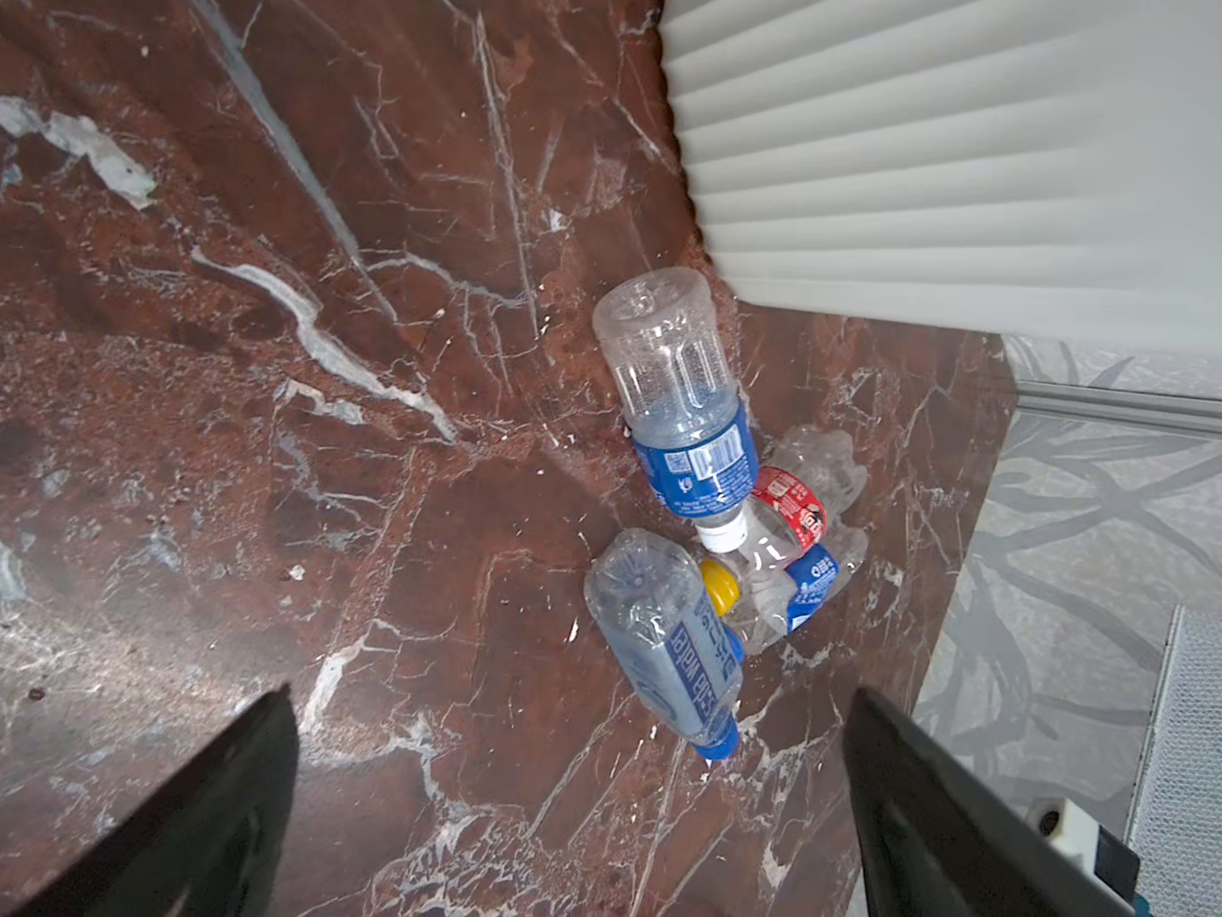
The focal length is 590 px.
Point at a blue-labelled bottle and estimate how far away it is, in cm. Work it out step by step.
Position in the image: (674, 645)
Edge pixels: (624, 672), (718, 619)
Apparent span = √((718 − 624)² + (672 − 619)²) = 108 px
True span ≈ 6.1 cm
Depth = focal length × true span / apparent span = 590 × 6.1 / 108 = 33.3 cm
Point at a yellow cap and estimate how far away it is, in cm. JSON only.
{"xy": [721, 583], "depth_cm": 36.2}
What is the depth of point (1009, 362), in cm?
78.2
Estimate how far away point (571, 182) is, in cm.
30.7
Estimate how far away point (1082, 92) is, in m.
0.191
